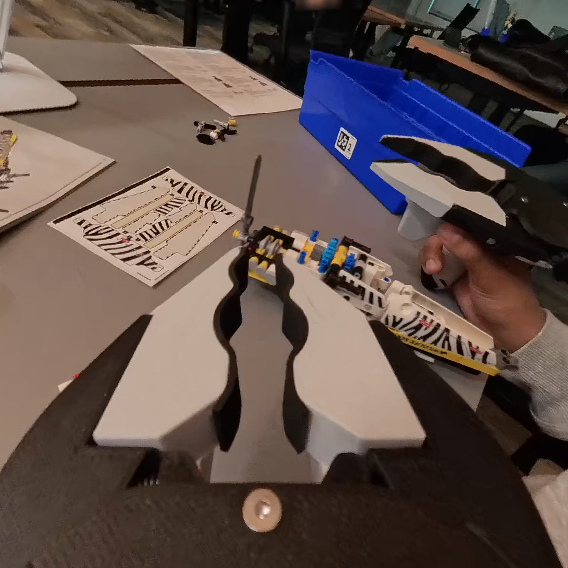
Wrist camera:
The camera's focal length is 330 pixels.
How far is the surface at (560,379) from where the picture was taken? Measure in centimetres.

27.8 cm

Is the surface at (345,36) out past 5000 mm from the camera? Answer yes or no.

no

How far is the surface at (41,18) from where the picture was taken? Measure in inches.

98.8 in

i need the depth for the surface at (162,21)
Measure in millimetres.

3502 mm

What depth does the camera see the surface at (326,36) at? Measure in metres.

2.079 m

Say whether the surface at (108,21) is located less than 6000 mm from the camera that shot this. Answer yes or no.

yes

